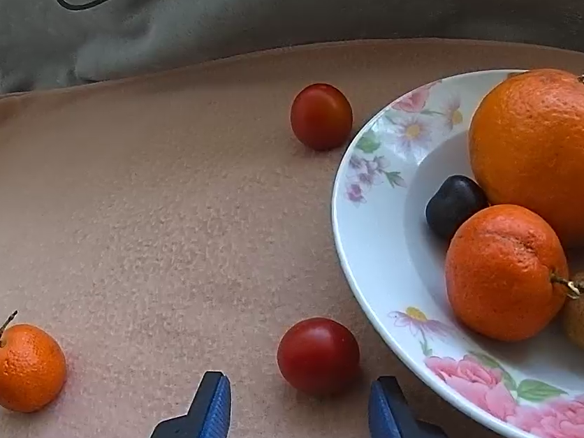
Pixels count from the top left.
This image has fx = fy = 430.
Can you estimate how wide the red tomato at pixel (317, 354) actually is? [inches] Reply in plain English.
Just about 1.0 in.
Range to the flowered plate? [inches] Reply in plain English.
That's 3.8 in.
